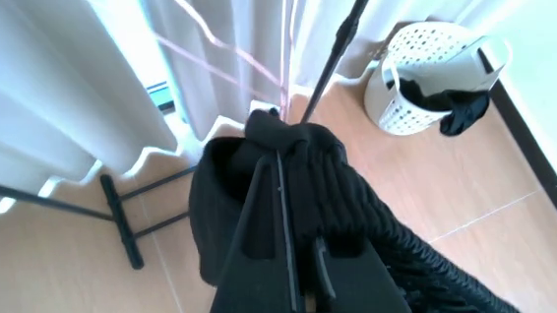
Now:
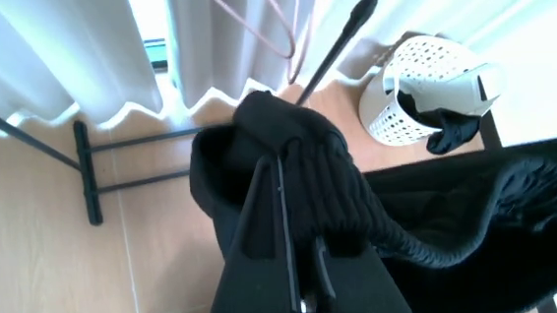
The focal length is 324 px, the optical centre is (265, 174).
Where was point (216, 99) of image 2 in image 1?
[225, 126]
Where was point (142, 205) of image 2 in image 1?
[176, 241]
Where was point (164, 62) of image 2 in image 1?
[171, 102]
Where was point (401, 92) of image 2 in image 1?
[403, 80]
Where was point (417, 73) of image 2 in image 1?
[416, 58]
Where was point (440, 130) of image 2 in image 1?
[450, 112]
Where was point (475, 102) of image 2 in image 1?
[481, 76]
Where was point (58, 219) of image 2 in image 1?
[103, 269]
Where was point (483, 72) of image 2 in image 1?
[483, 44]
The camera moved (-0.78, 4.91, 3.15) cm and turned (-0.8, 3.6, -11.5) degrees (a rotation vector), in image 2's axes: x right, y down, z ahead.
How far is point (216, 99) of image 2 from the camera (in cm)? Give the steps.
In image 1: (225, 126)
Lens distortion: small
Without the rotation = (225, 126) rotated by (0.8, -3.6, 11.5) degrees = (215, 112)
Disparity in y = 112 − 99 = 13 px
Pixels from centre = 112 − 174 = -62 px
Depth = (focal length × move down − pixels from centre × move ahead) / disparity = (324 × 4.91 − (-62) × 3.15) / 13 = (1590.84 − (-195.3)) / 13 = 1786.14 / 13 = 137.4 cm
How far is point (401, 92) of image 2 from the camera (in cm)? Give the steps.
In image 1: (403, 80)
Lens distortion: small
Without the rotation = (403, 80) rotated by (0.8, -3.6, 11.5) degrees = (396, 104)
Disparity in y = 104 − 92 = 12 px
Pixels from centre = 104 − 174 = -70 px
Depth = (focal length × move down − pixels from centre × move ahead) / disparity = (324 × 4.91 − (-70) × 3.15) / 12 = (1590.84 − (-220.5)) / 12 = 1811.34 / 12 = 150.9 cm
